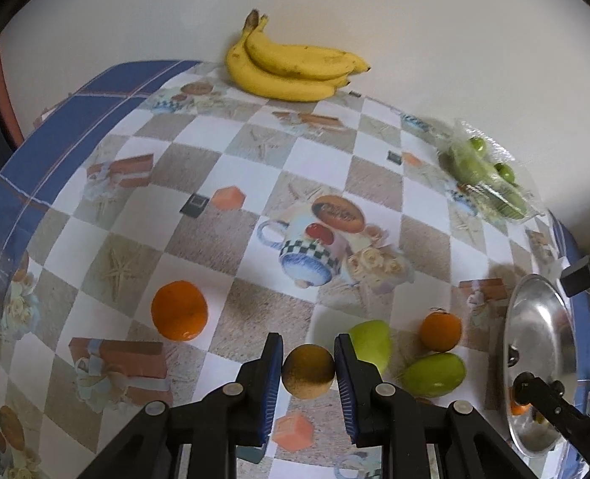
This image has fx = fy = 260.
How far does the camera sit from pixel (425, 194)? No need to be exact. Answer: That's 0.28 m.
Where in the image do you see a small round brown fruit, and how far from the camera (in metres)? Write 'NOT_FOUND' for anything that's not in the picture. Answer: (308, 370), 0.10 m
